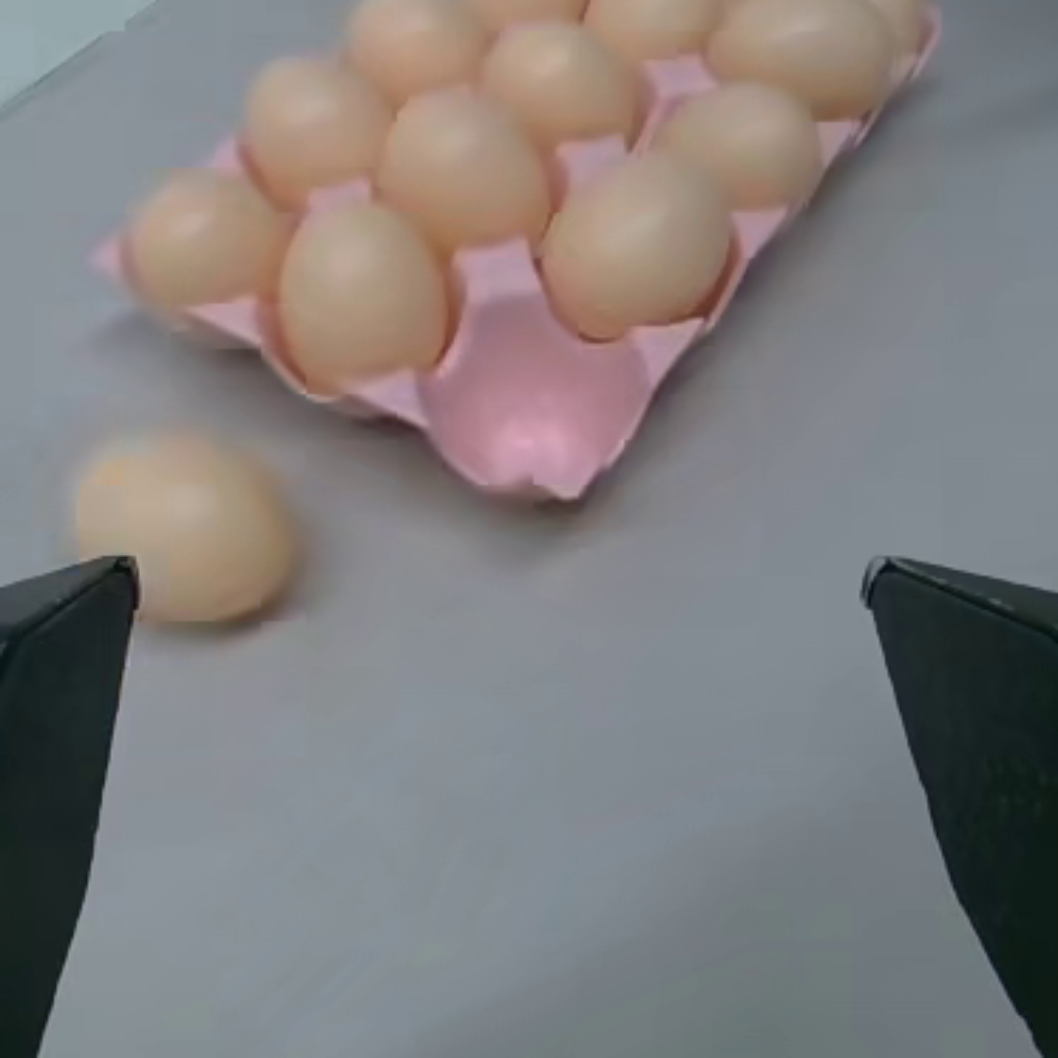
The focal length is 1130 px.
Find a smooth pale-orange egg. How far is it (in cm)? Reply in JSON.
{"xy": [815, 41], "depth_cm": 28.1}
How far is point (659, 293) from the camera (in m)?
0.25
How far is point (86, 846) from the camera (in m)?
0.09
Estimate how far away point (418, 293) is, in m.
0.25
